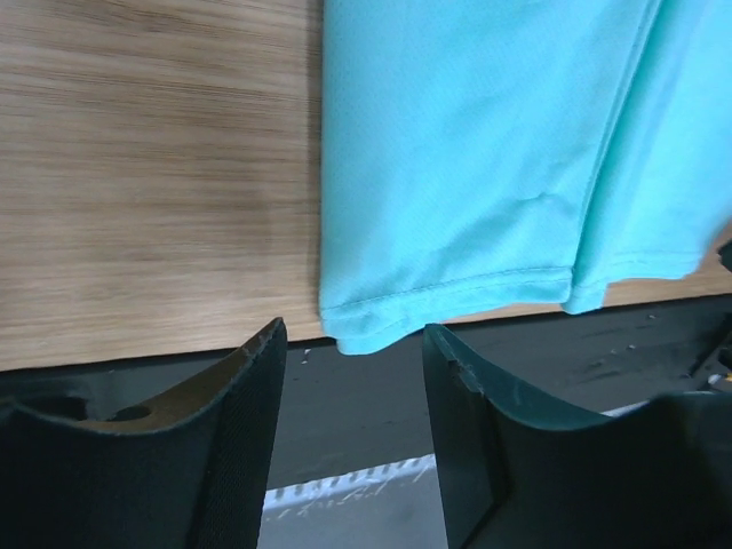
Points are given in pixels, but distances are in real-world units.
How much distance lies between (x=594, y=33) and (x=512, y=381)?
12.8 centimetres

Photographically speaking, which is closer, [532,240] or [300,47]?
[300,47]

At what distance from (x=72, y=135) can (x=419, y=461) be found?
253mm

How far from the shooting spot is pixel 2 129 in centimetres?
10.8

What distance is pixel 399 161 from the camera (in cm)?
15.4

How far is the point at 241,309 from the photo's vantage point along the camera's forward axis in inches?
6.59

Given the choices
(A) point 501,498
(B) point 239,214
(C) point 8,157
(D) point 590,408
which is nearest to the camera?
(A) point 501,498

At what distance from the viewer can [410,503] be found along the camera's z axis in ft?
1.049

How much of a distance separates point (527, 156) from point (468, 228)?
1.39 inches

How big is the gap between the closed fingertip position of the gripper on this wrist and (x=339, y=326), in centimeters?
2.9

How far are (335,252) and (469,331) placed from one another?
0.095 m

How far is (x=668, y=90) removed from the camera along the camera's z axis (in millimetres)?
178

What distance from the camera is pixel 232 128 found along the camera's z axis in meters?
0.128

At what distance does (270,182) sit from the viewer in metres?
0.142

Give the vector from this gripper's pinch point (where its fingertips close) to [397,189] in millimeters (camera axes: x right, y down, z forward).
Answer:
(14, -49, 11)

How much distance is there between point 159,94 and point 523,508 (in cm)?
12.3

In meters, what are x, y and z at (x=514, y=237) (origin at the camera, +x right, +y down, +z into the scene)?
(0.061, -0.017, 0.187)

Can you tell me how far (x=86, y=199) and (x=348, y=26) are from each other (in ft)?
0.286

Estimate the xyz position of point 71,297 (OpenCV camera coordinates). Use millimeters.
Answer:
(-93, 7, 140)

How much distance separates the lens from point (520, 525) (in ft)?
0.222

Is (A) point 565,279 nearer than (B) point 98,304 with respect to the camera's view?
No

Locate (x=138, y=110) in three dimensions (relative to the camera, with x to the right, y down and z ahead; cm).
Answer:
(-6.0, -4.4, 11.7)

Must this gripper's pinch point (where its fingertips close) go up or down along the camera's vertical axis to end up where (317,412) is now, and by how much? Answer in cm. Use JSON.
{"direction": "down", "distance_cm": 4.7}

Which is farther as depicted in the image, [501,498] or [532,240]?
[532,240]

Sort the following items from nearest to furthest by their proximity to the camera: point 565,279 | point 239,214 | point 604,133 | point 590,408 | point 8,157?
point 8,157, point 239,214, point 604,133, point 565,279, point 590,408

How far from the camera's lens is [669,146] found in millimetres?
198

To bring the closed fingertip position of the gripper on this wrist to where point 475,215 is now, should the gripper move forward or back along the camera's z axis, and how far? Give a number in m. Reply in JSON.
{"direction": "forward", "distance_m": 0.032}
